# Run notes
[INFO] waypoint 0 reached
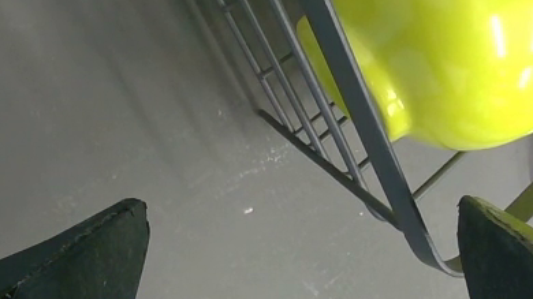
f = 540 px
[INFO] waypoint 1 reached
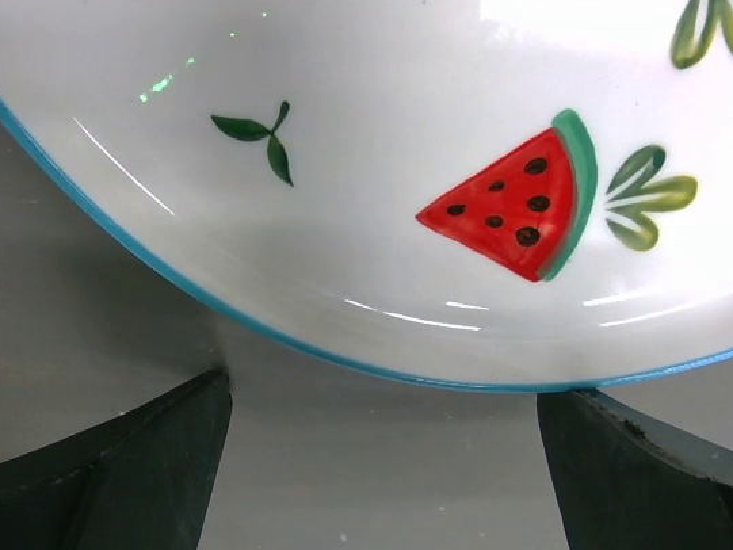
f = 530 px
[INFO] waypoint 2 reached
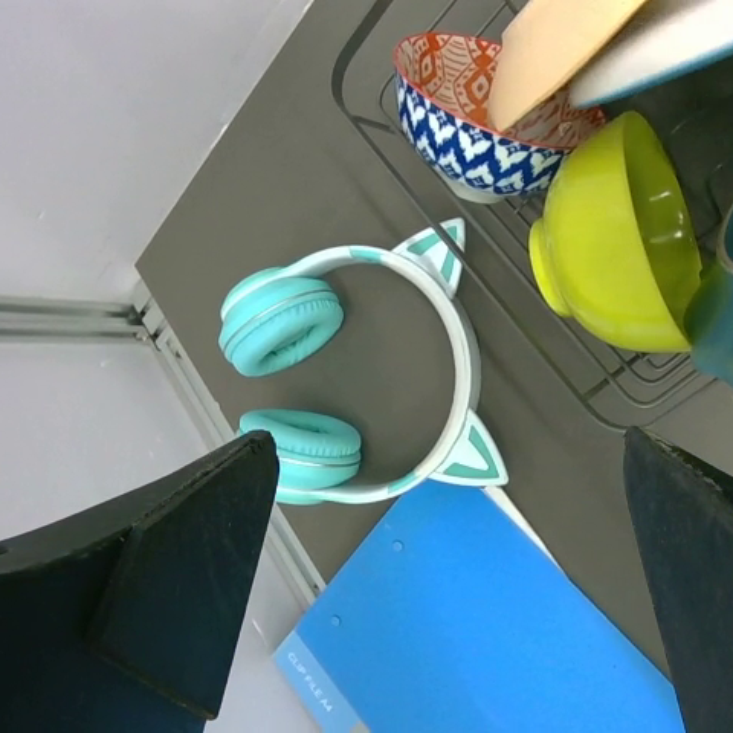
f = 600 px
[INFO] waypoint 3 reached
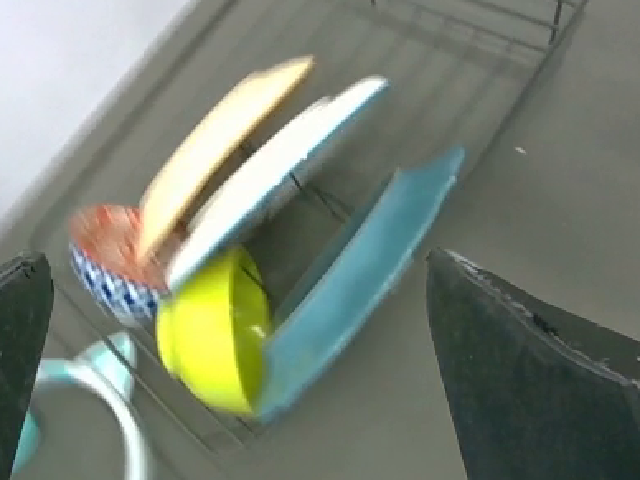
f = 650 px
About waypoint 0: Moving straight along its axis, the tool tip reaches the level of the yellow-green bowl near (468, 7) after 3 cm.
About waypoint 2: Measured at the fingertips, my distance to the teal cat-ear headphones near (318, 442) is 27 cm.
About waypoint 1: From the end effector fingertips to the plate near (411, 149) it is 7 cm.
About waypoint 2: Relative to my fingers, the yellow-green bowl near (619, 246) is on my right.
